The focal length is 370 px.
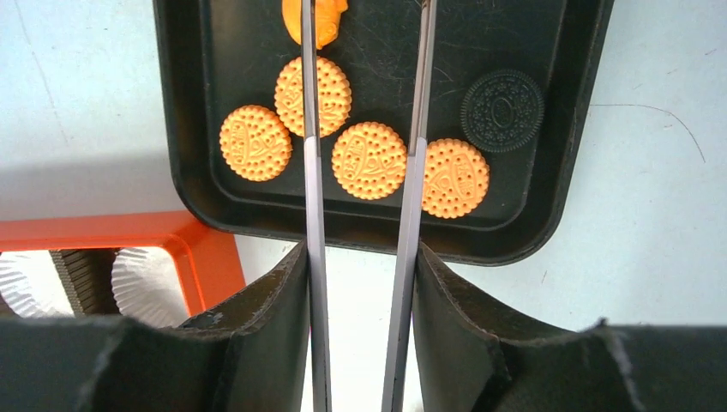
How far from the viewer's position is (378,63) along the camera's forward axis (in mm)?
219

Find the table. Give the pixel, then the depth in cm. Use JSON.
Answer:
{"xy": [651, 215], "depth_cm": 21.8}

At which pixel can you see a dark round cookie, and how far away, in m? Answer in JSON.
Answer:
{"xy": [501, 110], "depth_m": 0.203}

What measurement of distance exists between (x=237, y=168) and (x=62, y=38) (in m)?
0.15

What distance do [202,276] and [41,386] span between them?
0.22m

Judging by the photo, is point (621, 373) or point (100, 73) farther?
point (100, 73)

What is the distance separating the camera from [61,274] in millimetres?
254

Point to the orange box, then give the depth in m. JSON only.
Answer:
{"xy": [201, 245], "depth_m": 0.237}

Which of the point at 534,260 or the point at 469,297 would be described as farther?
the point at 534,260

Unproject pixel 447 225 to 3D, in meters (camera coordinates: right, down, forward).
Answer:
(0.052, 0.012, 0.240)

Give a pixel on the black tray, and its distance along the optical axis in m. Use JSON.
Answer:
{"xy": [223, 51], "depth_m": 0.233}

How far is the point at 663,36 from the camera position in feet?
0.63

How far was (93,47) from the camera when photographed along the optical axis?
24.8 cm

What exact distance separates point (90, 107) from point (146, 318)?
0.529ft

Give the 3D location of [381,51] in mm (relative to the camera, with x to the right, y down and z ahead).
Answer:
(9, -91, 217)

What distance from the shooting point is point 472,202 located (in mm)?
223

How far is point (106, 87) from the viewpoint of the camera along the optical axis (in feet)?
0.84

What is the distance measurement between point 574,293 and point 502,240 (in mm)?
66

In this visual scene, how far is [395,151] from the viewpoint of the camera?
0.22 m

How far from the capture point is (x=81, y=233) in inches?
9.56

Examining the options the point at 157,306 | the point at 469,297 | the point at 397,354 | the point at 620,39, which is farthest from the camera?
the point at 157,306
